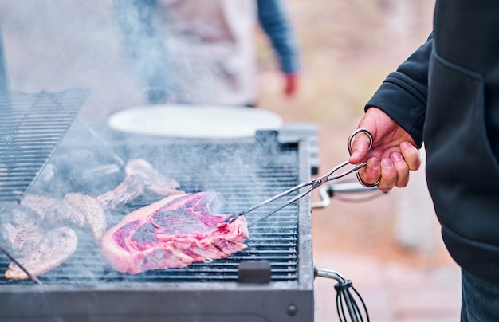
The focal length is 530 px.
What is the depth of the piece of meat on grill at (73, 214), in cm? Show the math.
Edge pixels: (47, 209), (106, 229)
True size ≈ 28.4 cm
Size in the image = √((106 - 47)² + (229 - 209)²) = 62 px
Distance = focal length × true size / size in the image = 530 × 28.4 / 62 = 242.8 cm
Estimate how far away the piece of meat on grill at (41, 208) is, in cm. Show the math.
Edge pixels: (26, 195), (48, 209)
True size ≈ 12.7 cm
Size in the image = √((48 - 26)² + (209 - 195)²) = 26 px
Distance = focal length × true size / size in the image = 530 × 12.7 / 26 = 258.9 cm
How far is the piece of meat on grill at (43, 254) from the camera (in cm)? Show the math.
Edge pixels: (9, 278), (71, 229)
True size ≈ 32.9 cm
Size in the image = √((71 - 9)² + (278 - 229)²) = 79 px
Distance = focal length × true size / size in the image = 530 × 32.9 / 79 = 220.7 cm
